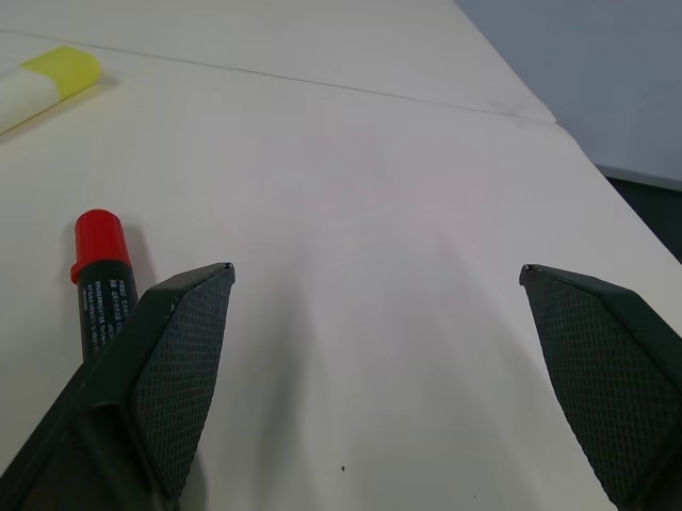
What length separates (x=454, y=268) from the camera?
0.20 metres

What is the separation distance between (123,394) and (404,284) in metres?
0.14

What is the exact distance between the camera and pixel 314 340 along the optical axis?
0.519ft

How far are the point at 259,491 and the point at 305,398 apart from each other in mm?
32

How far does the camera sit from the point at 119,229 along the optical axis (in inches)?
6.76

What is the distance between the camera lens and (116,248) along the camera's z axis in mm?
162

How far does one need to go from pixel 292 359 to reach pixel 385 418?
0.04 meters

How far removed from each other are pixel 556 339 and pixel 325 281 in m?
0.11

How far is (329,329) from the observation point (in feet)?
0.53

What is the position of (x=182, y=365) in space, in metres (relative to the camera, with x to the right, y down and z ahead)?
(-0.026, 0.019, 0.071)

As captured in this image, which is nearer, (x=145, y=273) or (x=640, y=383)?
(x=640, y=383)

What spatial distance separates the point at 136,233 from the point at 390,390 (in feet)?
0.42

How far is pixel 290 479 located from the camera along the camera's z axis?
0.12 meters

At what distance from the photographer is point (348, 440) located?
13.4 centimetres

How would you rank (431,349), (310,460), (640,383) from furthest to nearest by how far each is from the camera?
(431,349)
(310,460)
(640,383)

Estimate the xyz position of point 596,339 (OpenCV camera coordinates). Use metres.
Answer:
(0.046, 0.015, 0.073)

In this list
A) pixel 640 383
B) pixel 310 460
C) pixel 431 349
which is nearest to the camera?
pixel 640 383

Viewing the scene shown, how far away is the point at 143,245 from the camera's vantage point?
182 millimetres

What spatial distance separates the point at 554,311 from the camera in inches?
3.45

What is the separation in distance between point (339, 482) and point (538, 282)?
0.08 meters

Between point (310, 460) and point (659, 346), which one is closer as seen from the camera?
point (659, 346)

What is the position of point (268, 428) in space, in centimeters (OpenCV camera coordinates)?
(-2.1, 5.5, 13.2)

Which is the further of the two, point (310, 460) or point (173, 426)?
point (310, 460)
